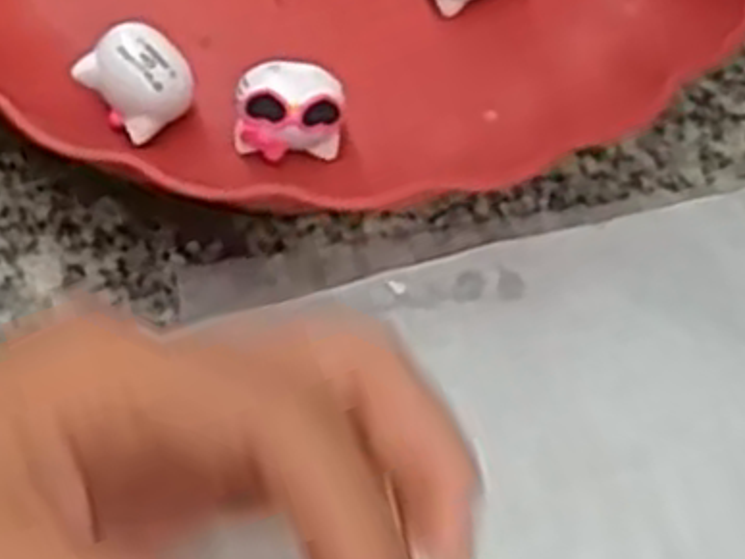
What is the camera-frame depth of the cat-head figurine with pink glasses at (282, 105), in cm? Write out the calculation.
Edge pixels: (235, 111), (344, 111)
Actual size across the line of sight: about 2.6 cm
Size in pixels = 344 - 235 = 109 px
Focal length: about 1360 px
Distance from the camera = focal length * actual size / size in pixels = 1360 * 2.6 / 109 = 32.4 cm
